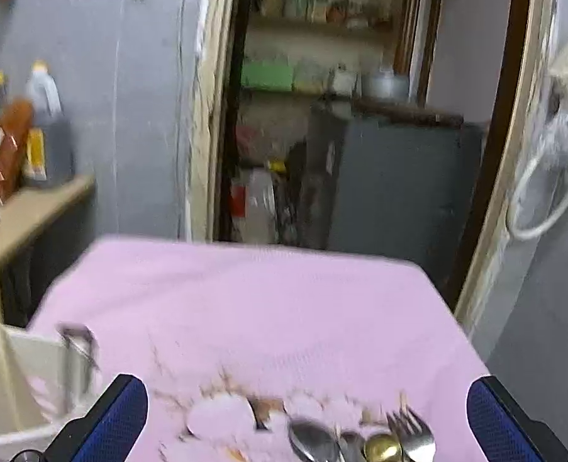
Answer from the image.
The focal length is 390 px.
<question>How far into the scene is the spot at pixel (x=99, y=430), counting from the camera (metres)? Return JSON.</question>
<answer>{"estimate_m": 0.076}</answer>
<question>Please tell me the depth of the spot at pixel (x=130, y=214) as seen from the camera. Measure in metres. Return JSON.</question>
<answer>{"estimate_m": 0.794}</answer>
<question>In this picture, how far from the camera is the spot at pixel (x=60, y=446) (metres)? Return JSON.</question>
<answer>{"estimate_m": 0.067}</answer>
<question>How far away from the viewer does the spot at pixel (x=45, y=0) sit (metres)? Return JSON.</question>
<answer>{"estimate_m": 0.589}</answer>
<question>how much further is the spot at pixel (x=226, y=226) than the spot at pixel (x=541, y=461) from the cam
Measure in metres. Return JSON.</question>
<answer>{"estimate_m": 1.617}</answer>
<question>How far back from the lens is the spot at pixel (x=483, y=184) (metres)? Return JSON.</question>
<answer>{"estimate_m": 0.911}</answer>
